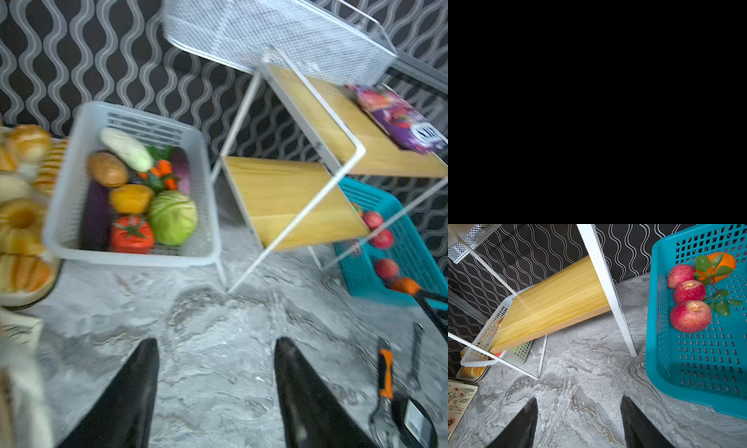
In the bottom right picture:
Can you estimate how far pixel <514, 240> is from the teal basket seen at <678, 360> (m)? ~0.591 metres
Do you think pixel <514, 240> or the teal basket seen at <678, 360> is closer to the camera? I'd say the teal basket seen at <678, 360>.
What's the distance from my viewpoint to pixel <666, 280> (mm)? About 352 millimetres from the camera.
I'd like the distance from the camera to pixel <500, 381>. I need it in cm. About 41.9 centimetres.
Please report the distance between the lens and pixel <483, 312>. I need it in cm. Roughly 66.3 centimetres from the viewpoint.
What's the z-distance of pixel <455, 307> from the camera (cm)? It's 56.8 centimetres away.
